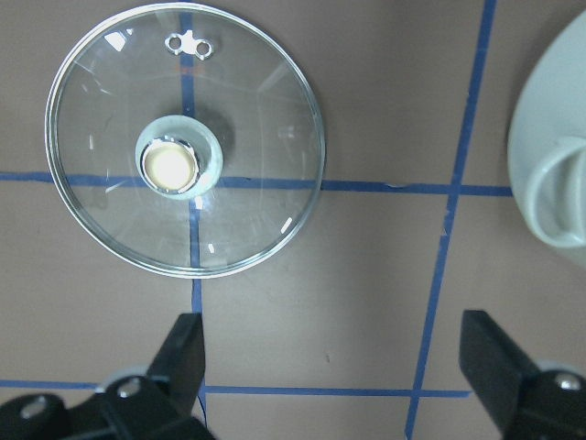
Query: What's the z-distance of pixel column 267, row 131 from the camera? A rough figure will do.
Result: The depth is 37 centimeters.
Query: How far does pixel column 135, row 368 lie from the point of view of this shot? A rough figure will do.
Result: It's about 46 centimeters away.
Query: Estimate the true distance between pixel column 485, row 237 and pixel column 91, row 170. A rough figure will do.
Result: My estimate is 37 centimeters.
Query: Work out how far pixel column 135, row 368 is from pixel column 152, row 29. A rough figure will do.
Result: Estimated: 34 centimeters.
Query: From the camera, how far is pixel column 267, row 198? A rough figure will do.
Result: Looks like 39 centimeters.
